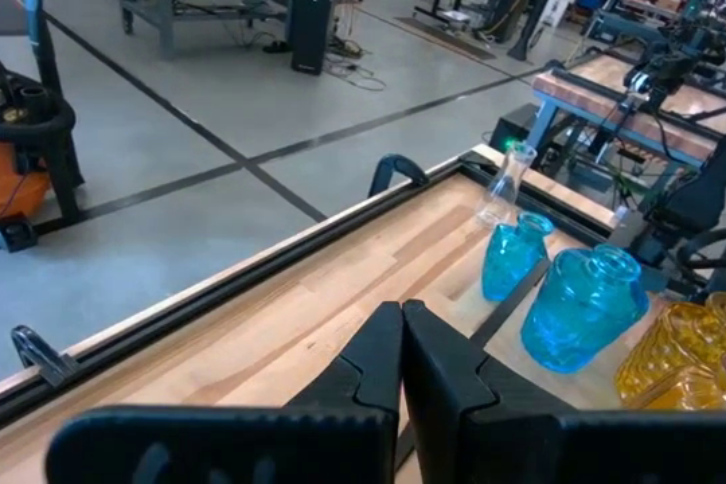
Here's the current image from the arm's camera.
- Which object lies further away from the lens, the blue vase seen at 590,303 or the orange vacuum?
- The orange vacuum
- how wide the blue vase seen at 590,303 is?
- 6.6cm
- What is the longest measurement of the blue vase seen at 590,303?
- 10.1cm
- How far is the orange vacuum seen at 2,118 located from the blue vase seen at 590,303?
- 177.1cm
